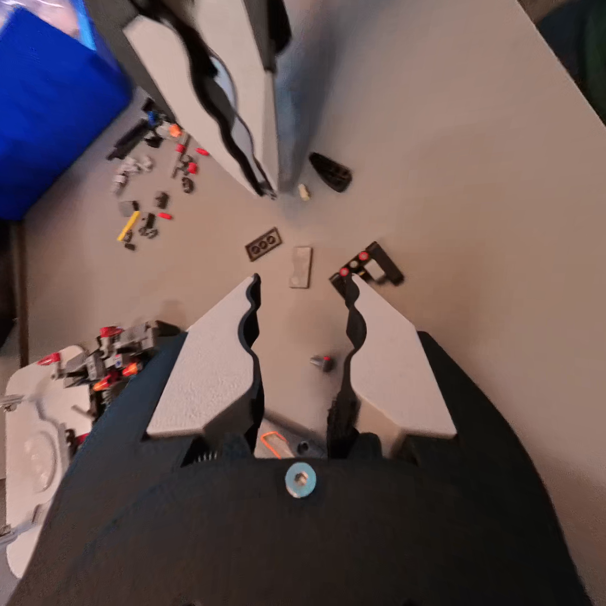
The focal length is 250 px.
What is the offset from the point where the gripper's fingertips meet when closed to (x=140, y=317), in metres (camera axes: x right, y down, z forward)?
(-0.167, 0.030, 0.109)

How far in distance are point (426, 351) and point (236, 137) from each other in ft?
0.79

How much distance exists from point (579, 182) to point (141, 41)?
0.819ft

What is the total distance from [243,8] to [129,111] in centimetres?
28.1

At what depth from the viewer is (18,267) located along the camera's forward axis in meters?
0.37

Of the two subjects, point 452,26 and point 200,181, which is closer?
point 452,26

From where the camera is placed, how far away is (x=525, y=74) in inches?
6.24

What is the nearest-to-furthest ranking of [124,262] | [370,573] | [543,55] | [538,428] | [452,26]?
[370,573], [538,428], [543,55], [452,26], [124,262]

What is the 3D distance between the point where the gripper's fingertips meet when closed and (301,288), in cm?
4.6

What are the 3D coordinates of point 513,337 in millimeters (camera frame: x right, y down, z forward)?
(120, 20, 145)

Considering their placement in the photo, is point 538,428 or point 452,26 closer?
point 538,428

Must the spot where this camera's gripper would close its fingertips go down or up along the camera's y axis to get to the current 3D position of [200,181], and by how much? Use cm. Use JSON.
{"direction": "up", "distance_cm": 10.5}

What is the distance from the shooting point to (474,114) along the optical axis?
0.17m

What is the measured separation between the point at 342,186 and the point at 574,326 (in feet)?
0.53

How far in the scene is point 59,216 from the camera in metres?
0.34

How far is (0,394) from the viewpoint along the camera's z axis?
0.34 m

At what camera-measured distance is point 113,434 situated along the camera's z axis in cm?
6.0

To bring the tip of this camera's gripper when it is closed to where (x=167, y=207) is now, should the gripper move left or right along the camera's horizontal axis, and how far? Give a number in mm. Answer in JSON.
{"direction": "left", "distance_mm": 141}

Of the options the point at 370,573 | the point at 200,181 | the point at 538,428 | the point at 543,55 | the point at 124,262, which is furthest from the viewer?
the point at 124,262

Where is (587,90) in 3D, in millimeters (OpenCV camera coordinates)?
(216, -162, 193)

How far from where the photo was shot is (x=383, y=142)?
0.19 meters

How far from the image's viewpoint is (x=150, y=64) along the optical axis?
5.50 inches

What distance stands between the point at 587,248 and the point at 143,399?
21.6cm

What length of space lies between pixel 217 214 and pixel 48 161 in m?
0.28

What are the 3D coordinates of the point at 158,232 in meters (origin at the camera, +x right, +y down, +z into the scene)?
(-0.151, -0.073, 0.266)

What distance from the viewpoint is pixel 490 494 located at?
51 mm

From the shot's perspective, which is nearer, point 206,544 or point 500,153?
point 206,544
